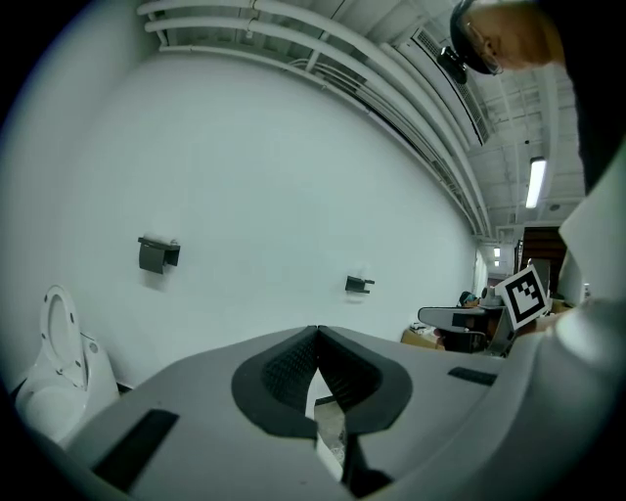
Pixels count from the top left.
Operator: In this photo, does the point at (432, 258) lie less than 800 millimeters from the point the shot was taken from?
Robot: No
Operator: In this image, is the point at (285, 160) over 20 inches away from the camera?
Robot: Yes
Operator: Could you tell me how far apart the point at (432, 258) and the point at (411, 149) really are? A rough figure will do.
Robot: ~125 centimeters
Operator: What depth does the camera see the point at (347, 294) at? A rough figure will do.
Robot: ~97 centimeters
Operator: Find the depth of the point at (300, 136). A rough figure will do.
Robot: ~79 centimeters
